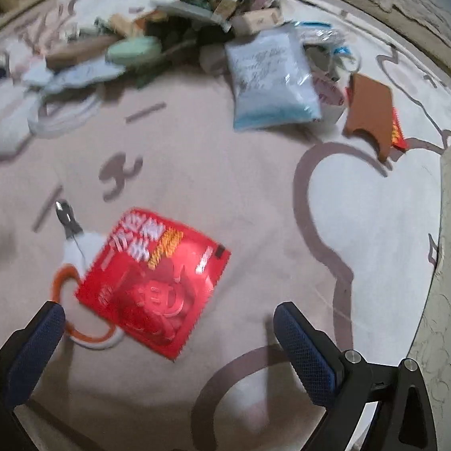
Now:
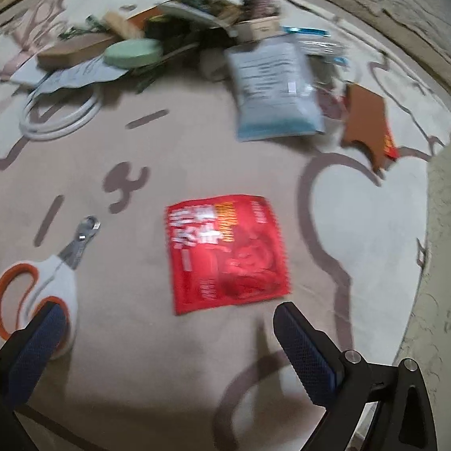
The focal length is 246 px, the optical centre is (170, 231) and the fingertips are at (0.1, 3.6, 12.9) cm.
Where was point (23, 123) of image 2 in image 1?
[32, 120]
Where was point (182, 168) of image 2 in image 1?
[176, 158]
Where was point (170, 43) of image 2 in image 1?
[168, 40]
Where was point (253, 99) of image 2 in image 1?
[249, 90]
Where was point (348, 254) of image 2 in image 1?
[350, 248]
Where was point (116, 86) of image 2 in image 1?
[119, 84]
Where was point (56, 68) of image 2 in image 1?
[62, 67]
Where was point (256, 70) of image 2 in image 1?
[252, 61]
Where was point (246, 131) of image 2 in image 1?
[242, 120]
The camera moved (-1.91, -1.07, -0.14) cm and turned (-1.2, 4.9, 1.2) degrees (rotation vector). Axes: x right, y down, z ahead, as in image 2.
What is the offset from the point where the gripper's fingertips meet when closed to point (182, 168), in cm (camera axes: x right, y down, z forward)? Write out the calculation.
Match in image 1: (176, 158)
Lens distortion: small
Corrected for the turn = (176, 158) rotated by (1.2, -4.9, -1.2) degrees = (153, 152)
Disparity in x = 153 − 182 = -29 px
Pixels from centre = 153 − 170 = -17 px
Depth = (focal length × move right − pixels from centre × move ahead) / disparity = (246 × (-1.91) − (-17) × (-0.14)) / (-29) = (-469.86 − 2.38) / (-29) = -472.24 / (-29) = 16.3 cm
Right of the camera = (x − centre x) × depth / focal length = (182 − 170) × 16.3 / 246 = 0.8 cm
Down from the camera = (y − centre y) × depth / focal length = (168 − 231) × 16.3 / 246 = -4.2 cm
Offset = (right, down, depth) − fingertips = (0.8, -4.2, 16.3) − (0.1, 3.6, 12.9) = (0.7, -7.8, 3.4) cm
Between the fingers? no
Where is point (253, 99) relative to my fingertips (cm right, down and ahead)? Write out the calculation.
Match in image 1: (249, 90)
Lens distortion: large, but it mostly cancels out here
Corrected for the turn = (249, 90) rotated by (1.2, -4.9, -1.2) degrees = (224, 85)
Disparity in x = 224 − 253 = -29 px
Pixels from centre = 224 − 170 = 54 px
Depth = (focal length × move right − pixels from centre × move ahead) / disparity = (246 × (-1.91) − 54 × (-0.14)) / (-29) = (-469.86 − (-7.56)) / (-29) = -462.3 / (-29) = 15.9 cm
Right of the camera ≈ 6.3 cm
Down from the camera ≈ -9.9 cm
Offset = (right, down, depth) − fingertips = (6.3, -9.9, 15.9) − (0.1, 3.6, 12.9) = (6.2, -13.5, 3.0) cm
Between the fingers? no
